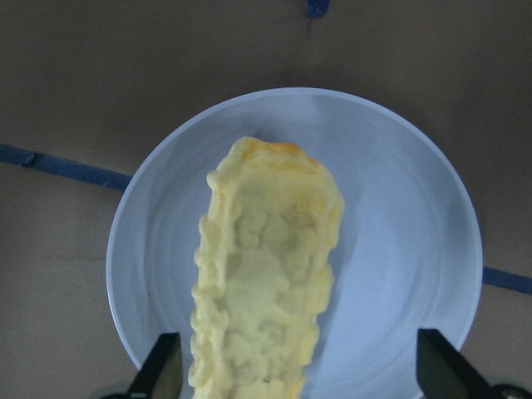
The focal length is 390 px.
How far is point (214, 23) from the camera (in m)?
0.21
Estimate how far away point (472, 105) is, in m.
0.21
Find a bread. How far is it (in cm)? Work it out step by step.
Position in the image: (270, 224)
Opposite edges: (197, 264), (332, 283)
Apparent size = sqrt((332 - 197)^2 + (283 - 264)^2) = 136 px
Physical size: about 6.4 cm
Depth = focal length * physical size / apparent size = 390 * 6.4 / 136 = 18.4 cm
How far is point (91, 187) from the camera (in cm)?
22.1
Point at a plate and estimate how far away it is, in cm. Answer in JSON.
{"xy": [405, 259], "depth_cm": 22.7}
